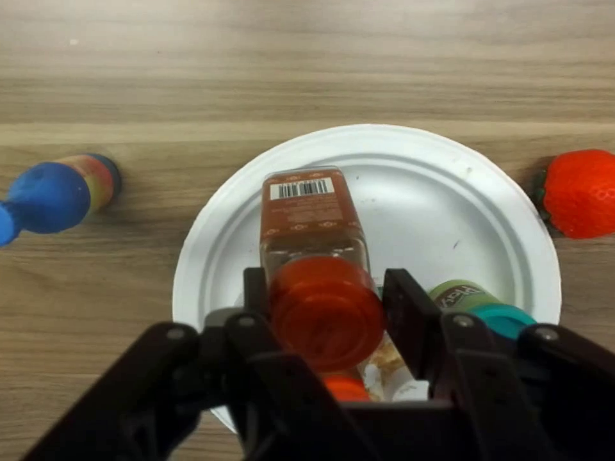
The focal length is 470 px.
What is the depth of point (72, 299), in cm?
30.1
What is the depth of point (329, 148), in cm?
24.8
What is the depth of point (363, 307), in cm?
15.7
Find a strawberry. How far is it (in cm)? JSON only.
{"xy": [598, 196], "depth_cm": 22.3}
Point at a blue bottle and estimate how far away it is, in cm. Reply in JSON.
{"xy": [51, 199], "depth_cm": 20.1}
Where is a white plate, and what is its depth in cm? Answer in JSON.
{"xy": [432, 211], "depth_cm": 27.0}
